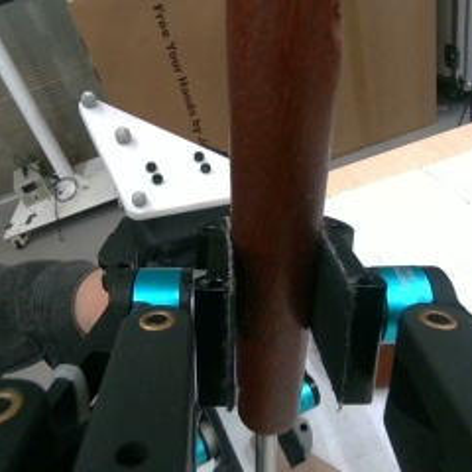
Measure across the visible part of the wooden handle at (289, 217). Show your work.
Actual span: about 1.8 cm
Edges: (233, 217), (321, 217)
Apparent span = 321 - 233 = 88 px
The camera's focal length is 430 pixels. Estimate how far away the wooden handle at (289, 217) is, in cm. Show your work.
Distance from the camera = focal length * actual span / apparent span = 430 * 1.8 / 88 = 8.8 cm
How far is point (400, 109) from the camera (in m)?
1.937
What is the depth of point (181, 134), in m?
1.911
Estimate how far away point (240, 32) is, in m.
0.072
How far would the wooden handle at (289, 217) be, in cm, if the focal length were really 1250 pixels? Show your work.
Distance from the camera = focal length * actual span / apparent span = 1250 * 1.8 / 88 = 25.6 cm
